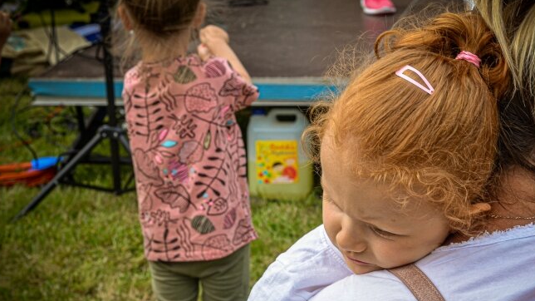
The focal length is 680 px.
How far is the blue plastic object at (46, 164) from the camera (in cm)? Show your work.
Endpoints: (31, 165), (58, 160)
Real span ~ 18.7 cm
Apparent span = sqrt((58 - 31)**2 + (165 - 160)**2) = 27 px
Distance from the camera = focal length * real span / apparent span = 680 * 18.7 / 27 = 471.0 cm
